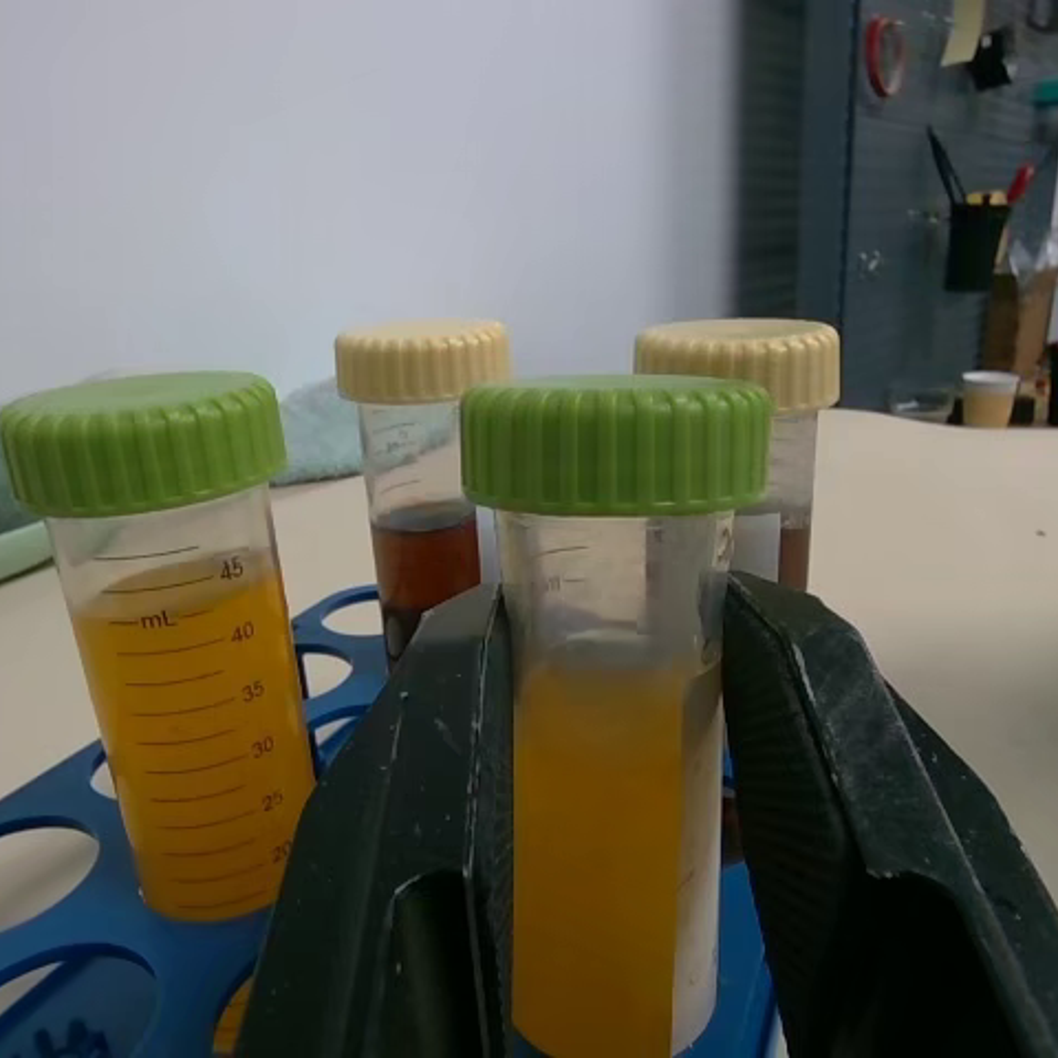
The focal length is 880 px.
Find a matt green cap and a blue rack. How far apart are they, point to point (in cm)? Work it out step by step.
Matt green cap: pixel (616, 441), depth ~ 8.0 cm
Blue rack: pixel (170, 990), depth ~ 11.0 cm
Difference in the image plane ~ 8.6 cm
Depth difference = 11.0 - 8.0 = 3.0 cm
Distance = sqrt(difference in the image plane**2 + depth difference**2) = sqrt(8.6**2 + 3.0**2) = 9.1 cm
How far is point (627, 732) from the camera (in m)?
0.092
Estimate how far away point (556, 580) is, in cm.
9.0
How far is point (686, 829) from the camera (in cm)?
9.7
